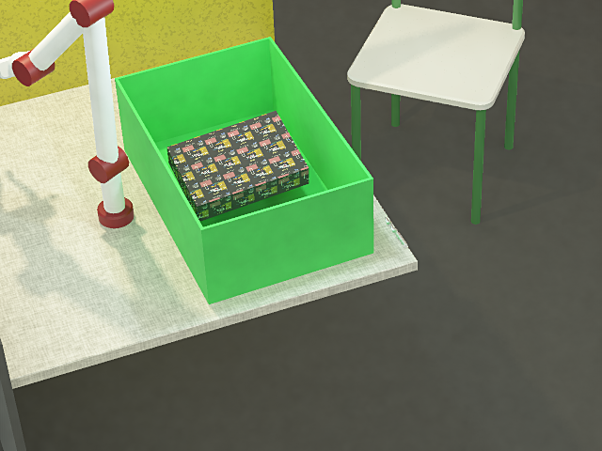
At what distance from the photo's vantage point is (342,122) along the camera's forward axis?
520.4cm

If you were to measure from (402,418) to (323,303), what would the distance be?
49.4cm

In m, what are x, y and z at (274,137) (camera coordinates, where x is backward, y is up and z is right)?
(-3.713, 0.206, -0.063)

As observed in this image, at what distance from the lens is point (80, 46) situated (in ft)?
13.286

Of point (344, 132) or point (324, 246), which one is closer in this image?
point (324, 246)

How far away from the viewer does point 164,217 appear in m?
3.690

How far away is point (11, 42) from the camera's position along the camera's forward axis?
3968 millimetres

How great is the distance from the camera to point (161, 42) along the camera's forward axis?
13.563 feet

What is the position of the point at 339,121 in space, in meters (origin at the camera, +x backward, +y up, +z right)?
(-5.208, 0.341, 0.125)

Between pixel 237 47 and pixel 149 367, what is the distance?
1.028 meters

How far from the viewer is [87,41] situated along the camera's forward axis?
336.0cm

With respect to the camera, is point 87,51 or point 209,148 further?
point 209,148

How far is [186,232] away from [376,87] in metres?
1.263

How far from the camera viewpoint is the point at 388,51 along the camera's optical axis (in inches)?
185.24

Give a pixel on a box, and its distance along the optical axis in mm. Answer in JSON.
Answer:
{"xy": [237, 165], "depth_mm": 3663}

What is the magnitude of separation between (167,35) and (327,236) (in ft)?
2.949

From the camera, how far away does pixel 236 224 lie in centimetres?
338.3

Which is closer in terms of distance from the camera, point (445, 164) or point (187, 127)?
point (187, 127)
